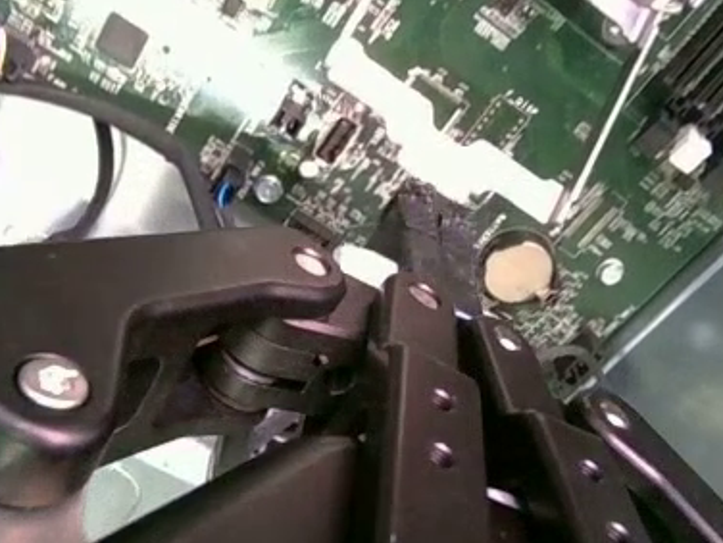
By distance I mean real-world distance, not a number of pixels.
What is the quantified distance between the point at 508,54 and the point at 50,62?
11.8 cm

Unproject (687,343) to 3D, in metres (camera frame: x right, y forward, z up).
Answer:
(0.095, 0.221, -0.021)

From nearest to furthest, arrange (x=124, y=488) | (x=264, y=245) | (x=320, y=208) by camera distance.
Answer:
(x=264, y=245) < (x=124, y=488) < (x=320, y=208)

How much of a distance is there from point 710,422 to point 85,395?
0.713 ft

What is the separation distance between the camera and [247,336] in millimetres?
108

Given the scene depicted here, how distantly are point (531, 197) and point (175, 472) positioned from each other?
0.095 meters

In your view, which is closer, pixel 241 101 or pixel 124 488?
pixel 124 488

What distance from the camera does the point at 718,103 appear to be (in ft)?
0.631

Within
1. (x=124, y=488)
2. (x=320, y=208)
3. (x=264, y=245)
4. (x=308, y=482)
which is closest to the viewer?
(x=308, y=482)

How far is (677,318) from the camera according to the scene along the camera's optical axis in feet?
0.717

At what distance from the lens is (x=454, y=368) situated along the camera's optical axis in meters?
0.103

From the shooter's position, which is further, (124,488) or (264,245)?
(124,488)

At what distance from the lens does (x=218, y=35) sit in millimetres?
194

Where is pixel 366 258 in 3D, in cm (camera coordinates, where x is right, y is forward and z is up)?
(0.1, 14.3, 0.2)

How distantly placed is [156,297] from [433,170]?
0.083m

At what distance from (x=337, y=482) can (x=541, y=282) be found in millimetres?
149

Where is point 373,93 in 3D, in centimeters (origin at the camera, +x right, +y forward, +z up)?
(0.3, 15.4, 3.5)

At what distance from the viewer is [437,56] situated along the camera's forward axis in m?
0.195

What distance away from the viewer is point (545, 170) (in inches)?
8.19

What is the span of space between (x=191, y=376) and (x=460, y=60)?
120mm

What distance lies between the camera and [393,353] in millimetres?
100

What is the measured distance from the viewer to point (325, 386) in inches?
4.50

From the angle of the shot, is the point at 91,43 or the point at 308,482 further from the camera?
the point at 91,43
